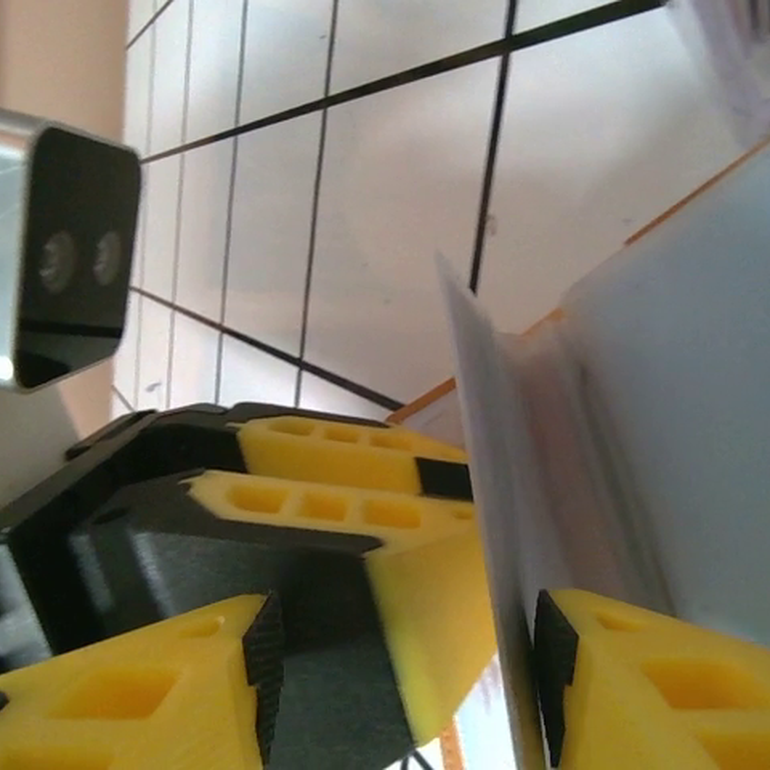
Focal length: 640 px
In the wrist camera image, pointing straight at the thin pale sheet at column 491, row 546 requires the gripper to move up.
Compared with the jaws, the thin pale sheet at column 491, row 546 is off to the right.
